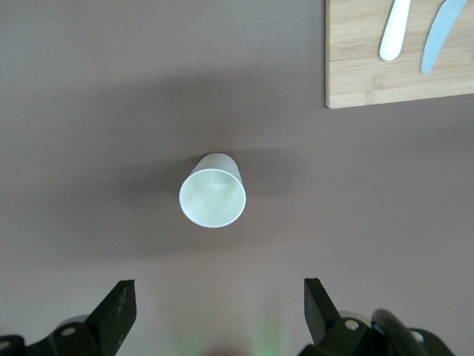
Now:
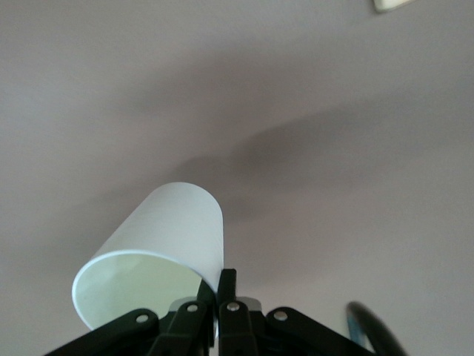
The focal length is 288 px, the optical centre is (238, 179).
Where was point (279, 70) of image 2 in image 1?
[268, 119]
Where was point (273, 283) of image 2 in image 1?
[225, 259]
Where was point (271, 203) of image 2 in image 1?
hidden
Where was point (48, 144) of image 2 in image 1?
[94, 122]
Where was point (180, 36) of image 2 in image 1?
[214, 82]
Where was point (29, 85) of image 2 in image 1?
[98, 80]
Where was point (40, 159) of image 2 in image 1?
[82, 131]
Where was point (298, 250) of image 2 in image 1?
[249, 237]
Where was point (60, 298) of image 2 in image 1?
[47, 244]
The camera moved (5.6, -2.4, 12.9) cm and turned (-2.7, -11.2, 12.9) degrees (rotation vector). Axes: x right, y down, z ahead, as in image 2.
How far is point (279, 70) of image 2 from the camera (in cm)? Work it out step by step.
Match in image 1: (268, 119)
Lens distortion: small
With the camera's turn undone = (268, 119) rotated by (2.7, 11.2, -12.9) degrees = (310, 90)
Disparity in x = 310 - 279 = 31 px
Pixels from centre = 310 - 238 = 72 px
Depth = (focal length × move right - pixels from centre × move ahead) / disparity = (288 × 5.6 - 72 × 12.9) / 31 = (1612.8 - 928.8) / 31 = 684 / 31 = 22.1 cm
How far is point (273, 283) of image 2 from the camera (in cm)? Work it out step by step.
Match in image 1: (225, 259)
Lens distortion: small
With the camera's turn undone = (225, 259) rotated by (2.7, 11.2, -12.9) degrees = (298, 240)
Disparity in y = 240 - 283 = -43 px
Pixels from centre = 240 - 179 = 61 px
Depth = (focal length × move down - pixels from centre × move ahead) / disparity = (288 × (-2.4) - 61 × 12.9) / (-43) = (-691.2 - 786.9) / (-43) = -1478.1 / (-43) = 34.4 cm
